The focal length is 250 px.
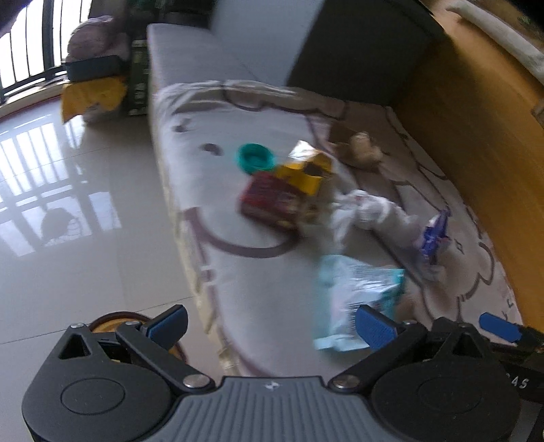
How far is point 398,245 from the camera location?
0.322m

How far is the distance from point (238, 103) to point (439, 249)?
0.422 meters

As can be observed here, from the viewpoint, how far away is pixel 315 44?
0.357 meters

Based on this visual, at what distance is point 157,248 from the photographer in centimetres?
79.0

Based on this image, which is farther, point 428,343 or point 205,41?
point 205,41

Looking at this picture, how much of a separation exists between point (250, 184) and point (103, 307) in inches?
25.93

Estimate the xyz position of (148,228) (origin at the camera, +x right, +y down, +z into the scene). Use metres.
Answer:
(-0.427, -0.069, 0.814)

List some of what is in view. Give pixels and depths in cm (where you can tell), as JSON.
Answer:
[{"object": "teal lid", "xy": [255, 158], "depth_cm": 32.2}, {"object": "cloth-covered bench", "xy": [218, 211], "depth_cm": 26.7}, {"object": "yellow-lined trash bin", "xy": [112, 321]}, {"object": "yellow carton", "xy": [306, 170], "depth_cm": 30.7}, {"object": "pale blue plastic wrapper", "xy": [354, 299]}, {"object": "red snack bag", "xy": [272, 201], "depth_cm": 26.5}]

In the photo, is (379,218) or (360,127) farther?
(360,127)

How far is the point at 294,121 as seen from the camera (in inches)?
16.38

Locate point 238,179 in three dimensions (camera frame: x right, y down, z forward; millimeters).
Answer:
(-40, -84, 299)

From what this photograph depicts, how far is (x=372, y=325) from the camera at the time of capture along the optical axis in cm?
11.7

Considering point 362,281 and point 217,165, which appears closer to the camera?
point 362,281

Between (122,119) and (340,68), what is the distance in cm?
116.8

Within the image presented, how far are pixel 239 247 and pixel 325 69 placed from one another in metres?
0.425

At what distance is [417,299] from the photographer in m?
0.303

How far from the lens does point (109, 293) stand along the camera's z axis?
2.183 ft

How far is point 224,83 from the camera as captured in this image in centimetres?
37.3
